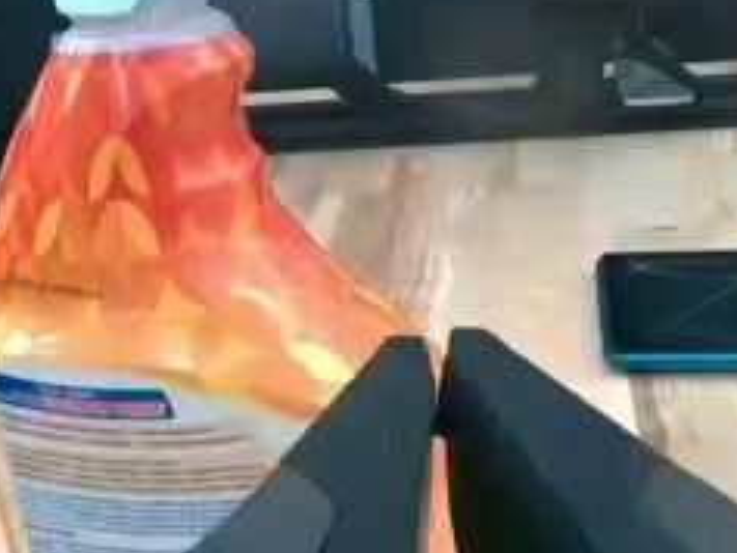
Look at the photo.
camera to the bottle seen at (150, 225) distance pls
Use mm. Estimated at 196 mm.
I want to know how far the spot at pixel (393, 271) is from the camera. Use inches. It's roughly 22 in from the lens.
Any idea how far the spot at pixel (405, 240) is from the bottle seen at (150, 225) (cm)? The distance is about 40 cm.
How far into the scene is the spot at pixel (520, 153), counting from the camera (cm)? Roughly 70 cm from the viewpoint.
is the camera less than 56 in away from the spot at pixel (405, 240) yep
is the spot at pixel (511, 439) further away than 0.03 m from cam yep
